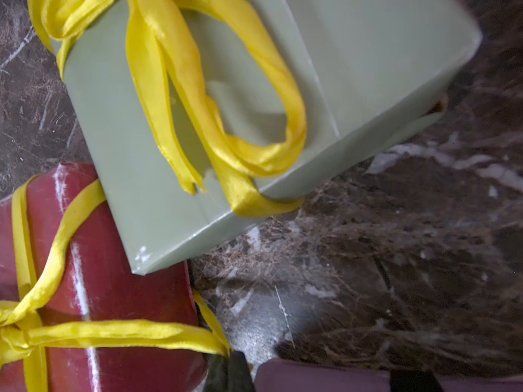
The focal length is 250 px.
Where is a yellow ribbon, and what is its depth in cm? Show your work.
Pixel: (161, 49)
Endpoints: (151, 128), (291, 73)
Apparent span = √((291 − 151)² + (128 − 73)²) = 150 px
True span ≈ 4.8 cm
Depth = focal length × true span ÷ apparent span = 250 × 4.8 ÷ 150 = 8.0 cm
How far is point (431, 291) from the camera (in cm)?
11.3
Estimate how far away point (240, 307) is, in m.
0.161
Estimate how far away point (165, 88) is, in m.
0.082
